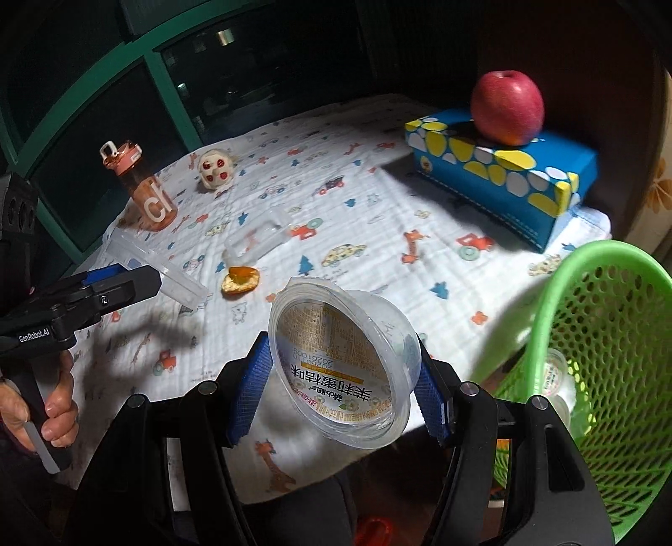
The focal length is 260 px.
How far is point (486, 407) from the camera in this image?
62mm

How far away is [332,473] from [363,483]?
24 millimetres

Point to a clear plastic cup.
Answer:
(342,361)

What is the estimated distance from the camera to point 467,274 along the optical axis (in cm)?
22.2

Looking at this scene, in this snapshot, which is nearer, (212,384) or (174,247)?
(212,384)

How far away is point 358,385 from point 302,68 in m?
0.79

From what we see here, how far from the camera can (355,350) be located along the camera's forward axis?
8.5 centimetres

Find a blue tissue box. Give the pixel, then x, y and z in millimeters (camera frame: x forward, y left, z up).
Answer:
[504, 168], at (195, -158, 97)

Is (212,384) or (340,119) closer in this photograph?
(212,384)

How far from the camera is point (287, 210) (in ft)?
1.22

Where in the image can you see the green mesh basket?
[605, 336]

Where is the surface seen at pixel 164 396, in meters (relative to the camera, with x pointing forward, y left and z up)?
(0.216, 0.193, -0.140)

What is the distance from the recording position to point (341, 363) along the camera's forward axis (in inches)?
3.54

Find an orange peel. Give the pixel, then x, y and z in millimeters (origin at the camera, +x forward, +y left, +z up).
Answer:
(240,277), at (281, 111, -8)

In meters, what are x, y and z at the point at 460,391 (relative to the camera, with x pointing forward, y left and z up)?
(0.071, -0.040, -0.039)

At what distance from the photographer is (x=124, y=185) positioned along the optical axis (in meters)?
0.38

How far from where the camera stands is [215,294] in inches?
11.70

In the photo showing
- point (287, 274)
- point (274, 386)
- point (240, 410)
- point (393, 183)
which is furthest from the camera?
point (393, 183)

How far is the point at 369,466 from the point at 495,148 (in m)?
0.30

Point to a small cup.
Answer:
[555,374]

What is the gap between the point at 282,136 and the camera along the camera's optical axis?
61.6cm

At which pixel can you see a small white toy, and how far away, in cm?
(215, 170), 44.9 cm

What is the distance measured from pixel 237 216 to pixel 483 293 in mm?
371
